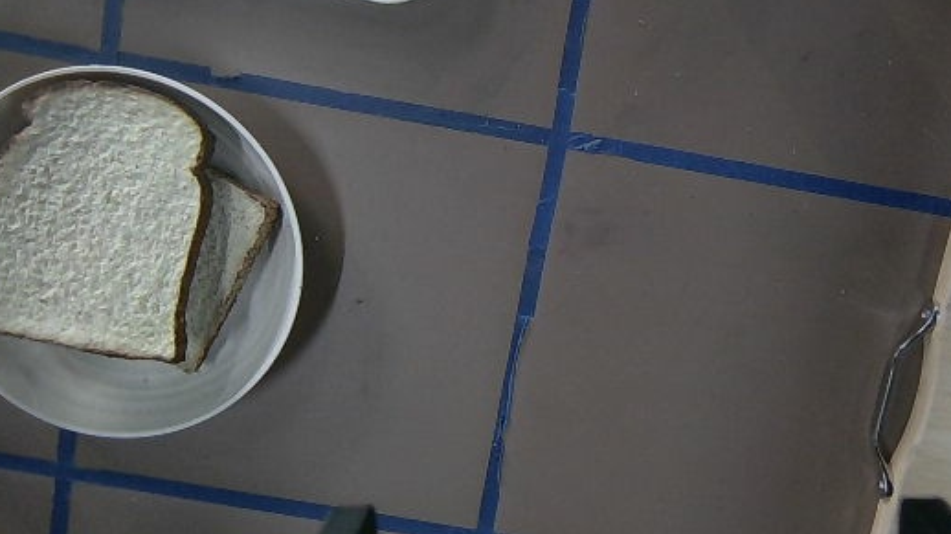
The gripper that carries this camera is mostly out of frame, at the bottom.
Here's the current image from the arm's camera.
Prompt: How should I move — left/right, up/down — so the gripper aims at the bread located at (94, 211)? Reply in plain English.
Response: Move the gripper 25.3 centimeters to the left and 2.8 centimeters up.

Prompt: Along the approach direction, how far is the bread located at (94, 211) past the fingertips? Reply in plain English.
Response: Looks like 27.5 centimeters.

